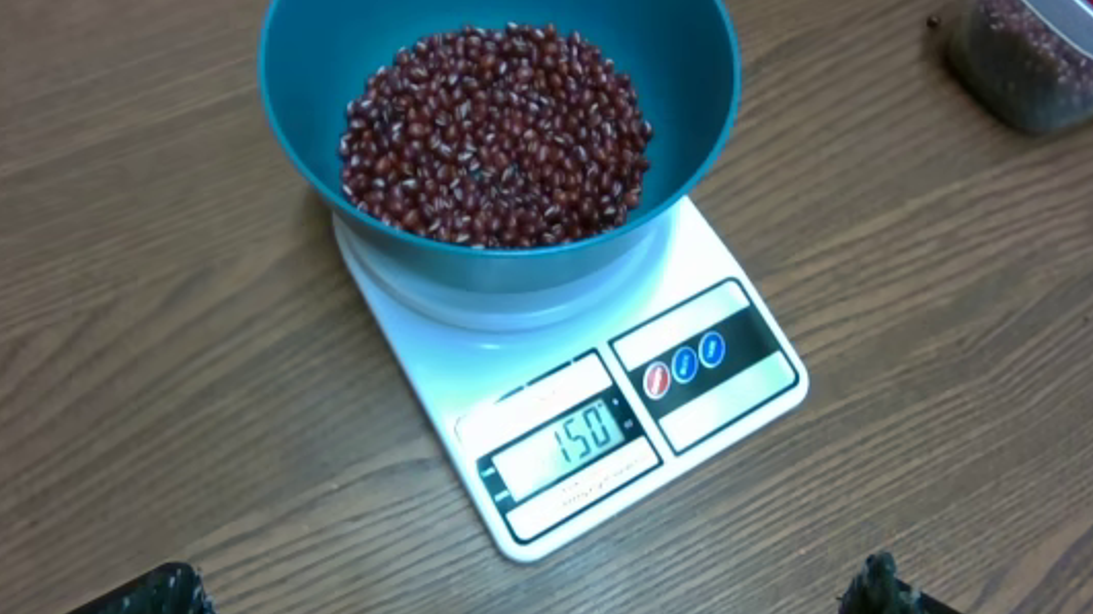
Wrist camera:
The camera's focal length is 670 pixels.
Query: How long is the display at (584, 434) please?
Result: 51 millimetres
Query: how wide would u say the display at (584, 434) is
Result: 20 millimetres
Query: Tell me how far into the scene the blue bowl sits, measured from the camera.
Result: 259 millimetres
